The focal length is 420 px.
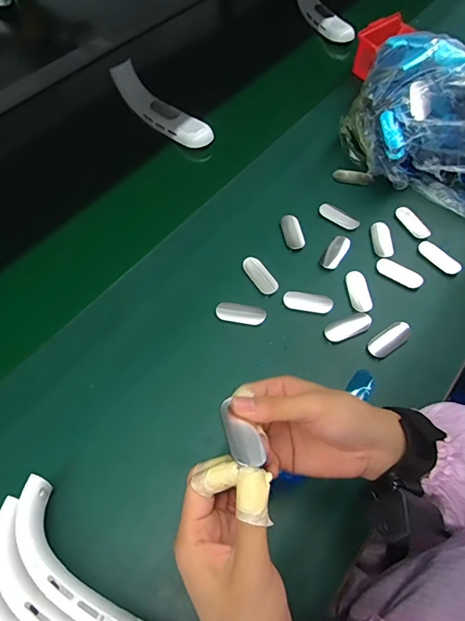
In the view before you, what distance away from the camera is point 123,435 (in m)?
0.440

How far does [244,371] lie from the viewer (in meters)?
0.474

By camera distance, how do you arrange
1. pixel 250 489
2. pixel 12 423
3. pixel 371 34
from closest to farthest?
1. pixel 250 489
2. pixel 12 423
3. pixel 371 34

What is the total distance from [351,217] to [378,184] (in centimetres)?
7.2

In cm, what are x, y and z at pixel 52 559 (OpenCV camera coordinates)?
(-14.9, 20.6, 34.7)

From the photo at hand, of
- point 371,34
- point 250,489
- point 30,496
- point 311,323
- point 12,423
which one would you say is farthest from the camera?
point 371,34

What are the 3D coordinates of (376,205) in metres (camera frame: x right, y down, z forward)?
(0.200, -0.145, 0.584)

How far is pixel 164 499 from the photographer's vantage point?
414 mm

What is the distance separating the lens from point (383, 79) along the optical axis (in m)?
0.593

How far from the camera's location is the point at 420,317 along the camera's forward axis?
19.62 inches

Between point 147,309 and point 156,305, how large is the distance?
0.012 metres

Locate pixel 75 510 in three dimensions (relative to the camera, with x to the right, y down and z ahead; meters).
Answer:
(-0.146, 0.187, 0.391)

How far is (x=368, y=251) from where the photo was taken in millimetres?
545

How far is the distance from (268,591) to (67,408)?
0.291 meters

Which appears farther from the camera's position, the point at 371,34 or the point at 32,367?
the point at 371,34

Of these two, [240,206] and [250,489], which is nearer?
[250,489]

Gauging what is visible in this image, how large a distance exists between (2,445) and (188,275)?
0.883 ft

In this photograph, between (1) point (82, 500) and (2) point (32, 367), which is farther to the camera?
(2) point (32, 367)

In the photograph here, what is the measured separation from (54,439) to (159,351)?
139 millimetres

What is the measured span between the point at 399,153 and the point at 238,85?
3.904 ft

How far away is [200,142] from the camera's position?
0.647 meters

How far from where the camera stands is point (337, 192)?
60.2cm

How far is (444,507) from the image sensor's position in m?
0.338
